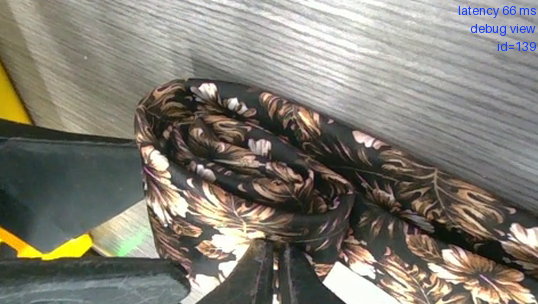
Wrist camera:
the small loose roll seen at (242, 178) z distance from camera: 13.0 cm
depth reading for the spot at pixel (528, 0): 8.6 cm
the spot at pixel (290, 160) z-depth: 13.6 cm
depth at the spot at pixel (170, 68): 16.8 cm
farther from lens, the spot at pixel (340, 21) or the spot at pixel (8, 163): The spot at pixel (8, 163)
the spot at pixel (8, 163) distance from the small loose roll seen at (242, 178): 9.9 cm
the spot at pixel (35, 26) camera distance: 21.4 cm
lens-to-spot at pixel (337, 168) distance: 13.7 cm
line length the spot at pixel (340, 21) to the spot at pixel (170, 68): 7.3 cm
